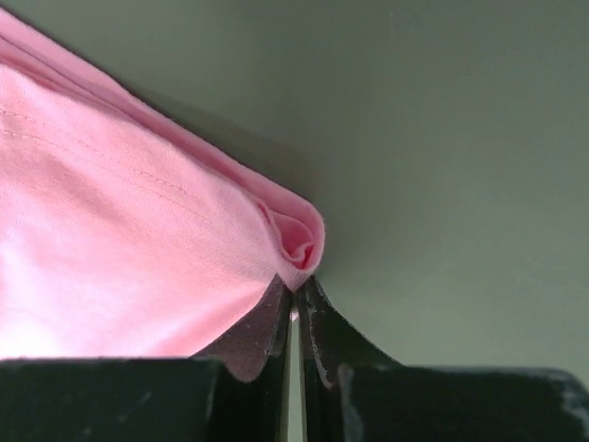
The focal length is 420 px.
(1) Estimate the distance from the camera to the spot at (457, 126). In cm, please. Round it. Answer in a sentence.
Solution: As far as I can tell, the spot at (457, 126) is 12 cm from the camera.
(2) Estimate the distance from the camera to the spot at (188, 231). In cm, please. Round it. Answer in a sentence.
Solution: As far as I can tell, the spot at (188, 231) is 14 cm from the camera.
(3) Estimate the distance from the camera to the spot at (527, 177). In cm, please. Round it. Answer in a sentence.
Solution: As far as I can tell, the spot at (527, 177) is 12 cm from the camera.
(4) Estimate the distance from the camera to the spot at (498, 239). In cm, please. Round it. Answer in a sentence.
Solution: As far as I can tell, the spot at (498, 239) is 13 cm from the camera.
